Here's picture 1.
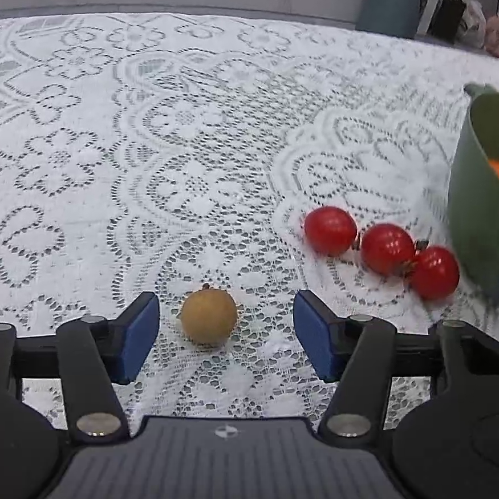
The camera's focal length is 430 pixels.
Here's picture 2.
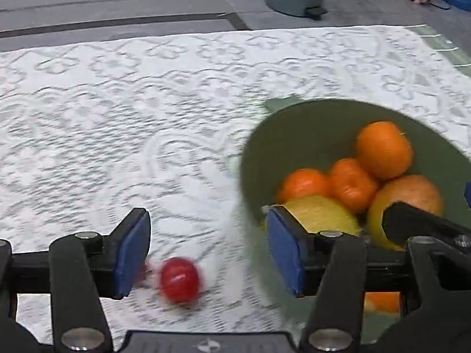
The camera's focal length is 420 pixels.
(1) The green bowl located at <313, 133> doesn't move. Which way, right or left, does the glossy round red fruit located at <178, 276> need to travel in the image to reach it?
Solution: Right
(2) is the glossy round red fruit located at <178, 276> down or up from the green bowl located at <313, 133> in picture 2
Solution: Down
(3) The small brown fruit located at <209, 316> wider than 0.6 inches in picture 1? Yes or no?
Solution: Yes
